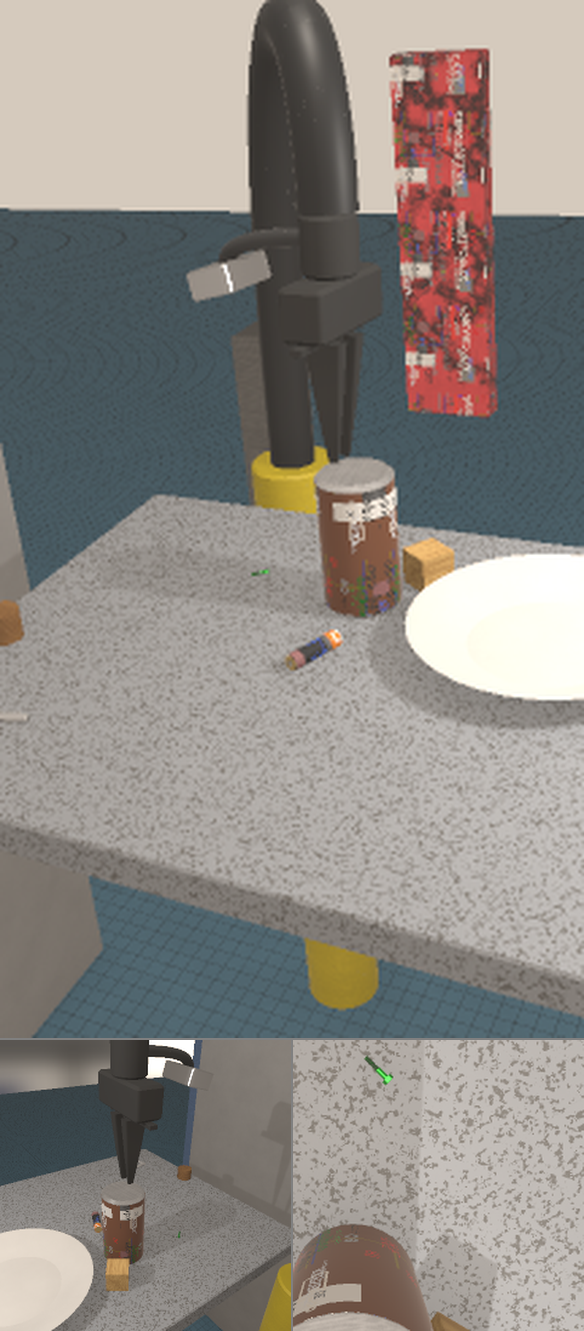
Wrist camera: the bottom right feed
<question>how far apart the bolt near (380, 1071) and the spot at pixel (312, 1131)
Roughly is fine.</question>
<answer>Straight-line distance, the bolt near (380, 1071) to the spot at pixel (312, 1131): 0.04 metres.</answer>
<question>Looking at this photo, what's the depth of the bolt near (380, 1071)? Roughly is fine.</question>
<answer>The bolt near (380, 1071) appears at a camera distance of 0.25 metres.</answer>
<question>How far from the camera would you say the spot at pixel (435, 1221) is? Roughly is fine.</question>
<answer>The depth of the spot at pixel (435, 1221) is 0.28 metres.</answer>
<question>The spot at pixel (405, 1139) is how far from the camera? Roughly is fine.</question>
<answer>The depth at the spot at pixel (405, 1139) is 0.27 metres.</answer>
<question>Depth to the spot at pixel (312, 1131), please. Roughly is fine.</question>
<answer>In camera coordinates, the spot at pixel (312, 1131) has a depth of 0.26 metres.</answer>
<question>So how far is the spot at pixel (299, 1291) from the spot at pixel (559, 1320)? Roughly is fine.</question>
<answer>The actual distance between the spot at pixel (299, 1291) and the spot at pixel (559, 1320) is close to 0.16 metres.</answer>
